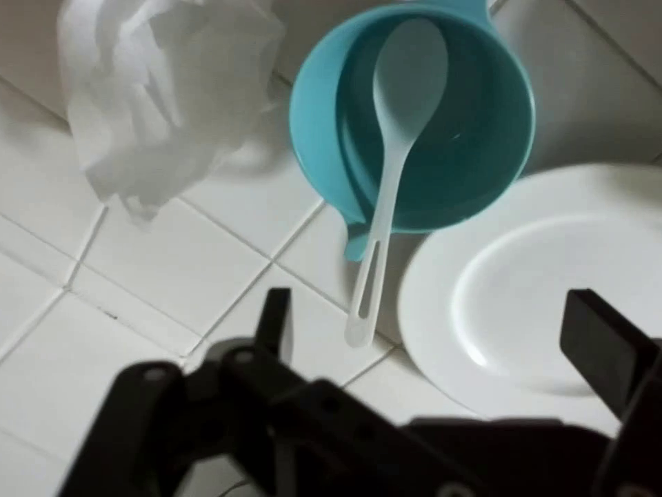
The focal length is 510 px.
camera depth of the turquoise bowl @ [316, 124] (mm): 230
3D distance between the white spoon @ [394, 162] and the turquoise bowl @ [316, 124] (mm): 40
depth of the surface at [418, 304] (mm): 316
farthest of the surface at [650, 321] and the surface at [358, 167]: surface at [650, 321]
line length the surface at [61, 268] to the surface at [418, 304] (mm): 278
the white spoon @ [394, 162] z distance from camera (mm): 232
